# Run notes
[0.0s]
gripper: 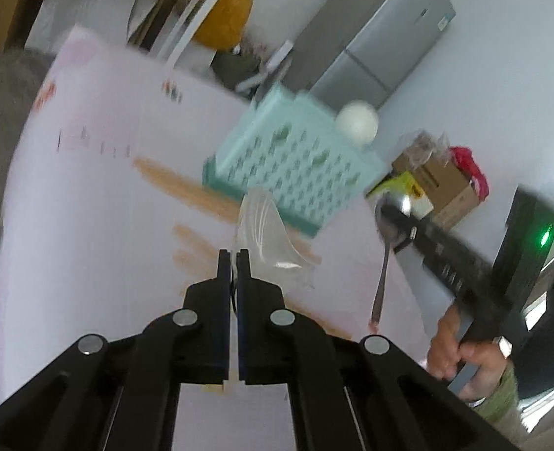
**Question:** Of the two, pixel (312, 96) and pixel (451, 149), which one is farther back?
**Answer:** Looks like pixel (312, 96).

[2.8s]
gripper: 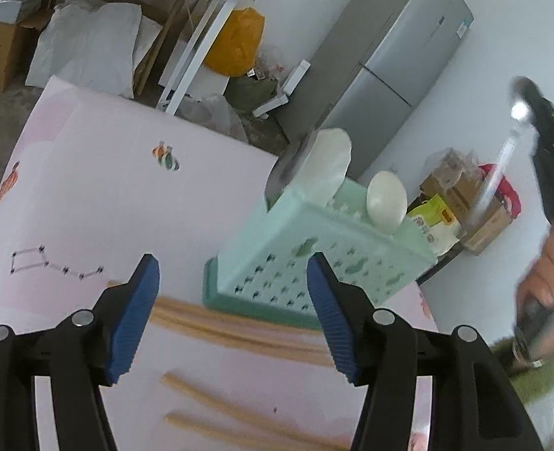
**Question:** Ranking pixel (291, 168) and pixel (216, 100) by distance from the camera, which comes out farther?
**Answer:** Pixel (216, 100) is further away.

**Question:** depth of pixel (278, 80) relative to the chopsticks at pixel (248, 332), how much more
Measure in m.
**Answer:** Close to 1.75 meters.

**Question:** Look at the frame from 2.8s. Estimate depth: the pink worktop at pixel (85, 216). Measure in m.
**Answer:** Somewhere near 0.24 meters.

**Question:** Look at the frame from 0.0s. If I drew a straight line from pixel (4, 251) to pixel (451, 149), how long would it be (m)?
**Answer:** I'd say 1.77 meters.

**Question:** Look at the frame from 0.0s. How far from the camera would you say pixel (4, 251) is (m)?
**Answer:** Maybe 0.15 meters.

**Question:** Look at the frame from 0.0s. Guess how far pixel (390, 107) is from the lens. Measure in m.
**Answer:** Somewhere near 2.14 meters.

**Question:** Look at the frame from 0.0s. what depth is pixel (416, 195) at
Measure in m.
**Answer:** 1.47 meters from the camera.

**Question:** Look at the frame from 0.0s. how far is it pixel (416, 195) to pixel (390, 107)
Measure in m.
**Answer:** Somewhere around 1.02 meters.

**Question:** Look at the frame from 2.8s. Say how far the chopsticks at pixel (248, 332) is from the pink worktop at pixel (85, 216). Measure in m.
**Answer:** roughly 0.18 meters

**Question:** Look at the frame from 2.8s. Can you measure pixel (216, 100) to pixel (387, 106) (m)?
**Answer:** Best guess: 1.24 meters.

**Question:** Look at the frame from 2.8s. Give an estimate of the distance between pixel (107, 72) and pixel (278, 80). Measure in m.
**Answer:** I'd say 1.27 meters.

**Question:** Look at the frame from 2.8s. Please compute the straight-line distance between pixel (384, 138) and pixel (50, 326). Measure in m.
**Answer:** It's about 2.28 meters.

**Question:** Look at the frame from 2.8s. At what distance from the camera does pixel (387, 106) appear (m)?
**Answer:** The camera is 1.89 meters from pixel (387, 106).

